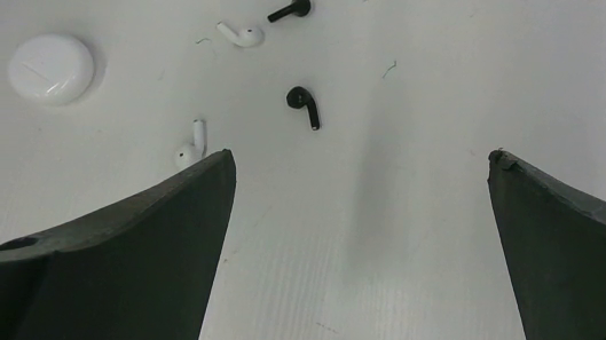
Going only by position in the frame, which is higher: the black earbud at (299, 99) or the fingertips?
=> the black earbud at (299, 99)
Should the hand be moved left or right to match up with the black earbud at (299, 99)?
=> left
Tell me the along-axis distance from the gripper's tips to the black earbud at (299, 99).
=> 0.115 m
